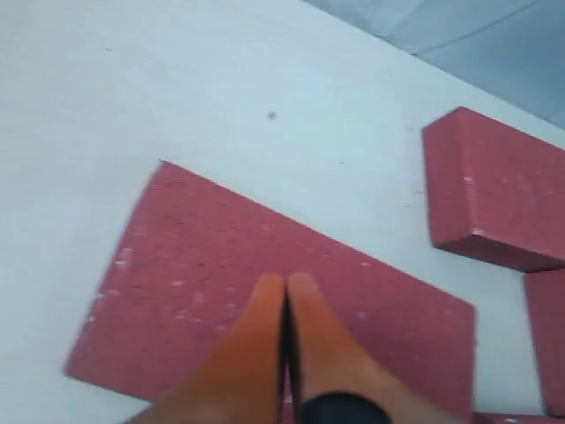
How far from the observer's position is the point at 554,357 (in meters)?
0.37

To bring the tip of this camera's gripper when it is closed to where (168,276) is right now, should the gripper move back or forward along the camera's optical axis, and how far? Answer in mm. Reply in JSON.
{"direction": "forward", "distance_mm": 106}

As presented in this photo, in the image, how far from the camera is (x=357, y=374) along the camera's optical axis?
0.07m

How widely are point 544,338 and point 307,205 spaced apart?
24.3 centimetres

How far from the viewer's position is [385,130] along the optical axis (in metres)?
0.40

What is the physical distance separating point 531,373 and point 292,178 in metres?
0.27

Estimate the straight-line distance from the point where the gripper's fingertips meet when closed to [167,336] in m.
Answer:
0.12

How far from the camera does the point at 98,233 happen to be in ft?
0.87

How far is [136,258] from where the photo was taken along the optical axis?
22.2 centimetres

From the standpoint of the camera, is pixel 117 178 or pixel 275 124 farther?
pixel 275 124

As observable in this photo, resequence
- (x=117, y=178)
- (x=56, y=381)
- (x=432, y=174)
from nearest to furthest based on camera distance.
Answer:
(x=56, y=381) → (x=117, y=178) → (x=432, y=174)

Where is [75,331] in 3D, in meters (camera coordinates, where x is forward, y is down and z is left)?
(0.243, 0.077, 0.114)

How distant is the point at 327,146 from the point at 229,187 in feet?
0.33

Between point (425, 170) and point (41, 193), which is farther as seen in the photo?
point (425, 170)

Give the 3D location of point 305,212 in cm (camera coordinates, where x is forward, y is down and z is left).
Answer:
(33.5, 1.6, -1.8)

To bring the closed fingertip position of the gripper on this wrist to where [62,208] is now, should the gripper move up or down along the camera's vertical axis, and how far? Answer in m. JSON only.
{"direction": "up", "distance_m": 0.022}

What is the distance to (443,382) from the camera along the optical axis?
28.0cm

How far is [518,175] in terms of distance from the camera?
1.266 feet

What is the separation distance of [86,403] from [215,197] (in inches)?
5.08

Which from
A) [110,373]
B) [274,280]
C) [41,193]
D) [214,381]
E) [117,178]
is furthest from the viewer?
[117,178]

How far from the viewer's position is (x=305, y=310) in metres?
0.09

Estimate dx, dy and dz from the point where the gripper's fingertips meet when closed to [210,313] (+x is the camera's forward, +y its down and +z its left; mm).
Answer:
(110, 32, 39)

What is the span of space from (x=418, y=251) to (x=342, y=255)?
0.402 ft

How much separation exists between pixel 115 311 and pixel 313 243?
0.12m

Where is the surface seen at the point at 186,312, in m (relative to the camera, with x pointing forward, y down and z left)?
(0.224, 0.062, 0.049)

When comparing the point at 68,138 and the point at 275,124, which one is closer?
the point at 68,138

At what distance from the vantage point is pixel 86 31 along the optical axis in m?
0.30
